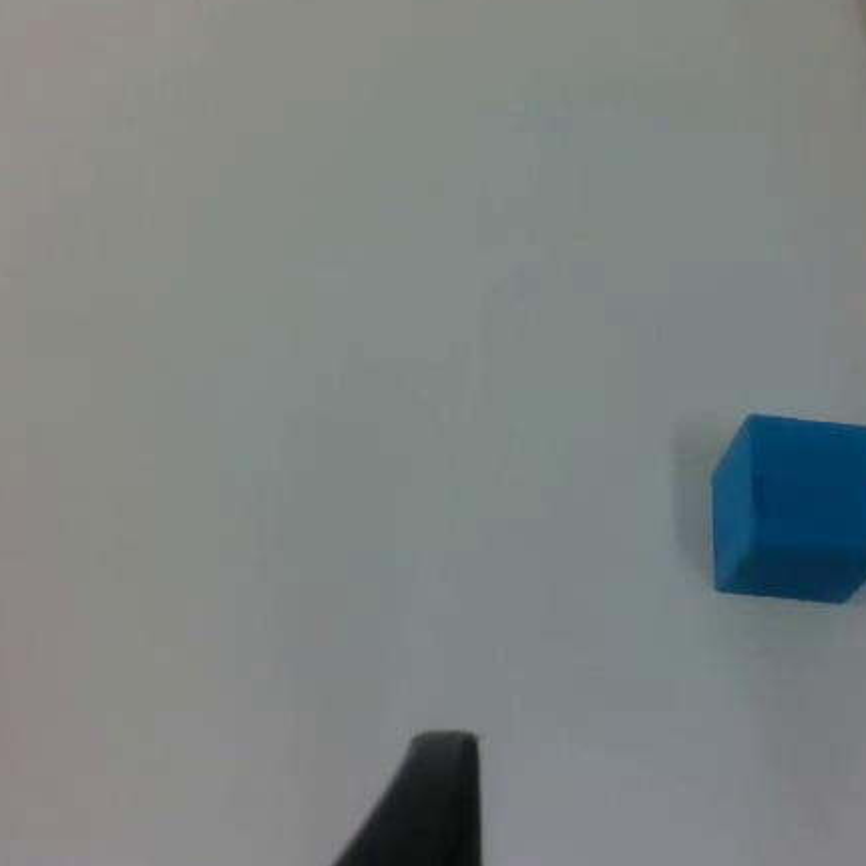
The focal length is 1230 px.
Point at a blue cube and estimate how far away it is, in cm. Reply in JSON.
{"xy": [800, 485], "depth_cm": 42.6}
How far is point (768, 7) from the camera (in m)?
0.604
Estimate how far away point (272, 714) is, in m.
0.416
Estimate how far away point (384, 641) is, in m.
0.432
